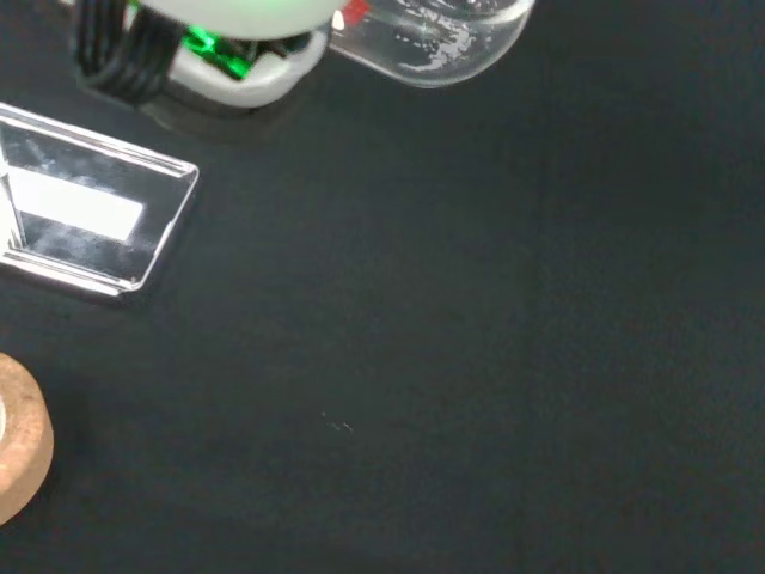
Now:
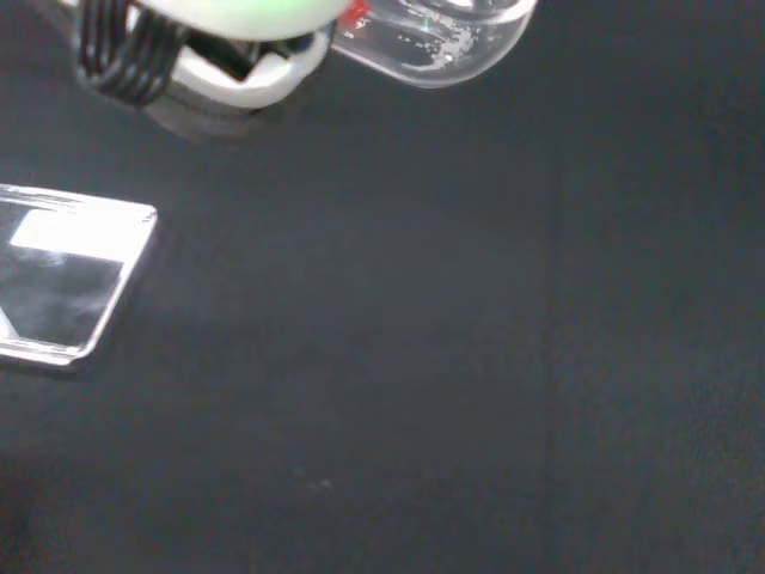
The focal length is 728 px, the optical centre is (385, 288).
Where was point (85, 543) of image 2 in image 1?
[135, 451]
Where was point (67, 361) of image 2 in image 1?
[117, 292]
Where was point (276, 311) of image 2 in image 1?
[304, 276]
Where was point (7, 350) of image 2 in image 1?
[63, 276]
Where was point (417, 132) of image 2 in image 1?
[429, 140]
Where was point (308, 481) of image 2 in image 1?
[329, 422]
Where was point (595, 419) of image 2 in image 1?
[562, 401]
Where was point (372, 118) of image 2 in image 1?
[391, 121]
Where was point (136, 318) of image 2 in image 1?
[180, 264]
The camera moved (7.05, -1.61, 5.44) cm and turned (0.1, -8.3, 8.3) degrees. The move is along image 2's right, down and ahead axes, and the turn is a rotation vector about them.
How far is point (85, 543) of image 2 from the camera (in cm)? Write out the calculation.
In image 1: (135, 451)
Lens distortion: small
With the camera's turn undone = (135, 451) rotated by (-0.1, 8.3, -8.3) degrees = (273, 472)
Shift in x = 273 − 85 = 188 px
Pixels from centre = 273 − 385 = -112 px
Depth = (focal length × move right − pixels from centre × move ahead) / shift = (728 × 7.05 − (-112) × 5.44) / 188 = (5132.4 − (-609.28)) / 188 = 5741.68 / 188 = 30.5 cm
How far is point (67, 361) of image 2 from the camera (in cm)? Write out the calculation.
In image 1: (117, 292)
Lens distortion: small
With the camera's turn undone = (117, 292) rotated by (-0.1, 8.3, -8.3) degrees = (234, 323)
Shift in x = 234 − 67 = 167 px
Pixels from centre = 234 − 385 = -151 px
Depth = (focal length × move right − pixels from centre × move ahead) / shift = (728 × 7.05 − (-151) × 5.44) / 167 = (5132.4 − (-821.44)) / 167 = 5953.84 / 167 = 35.7 cm
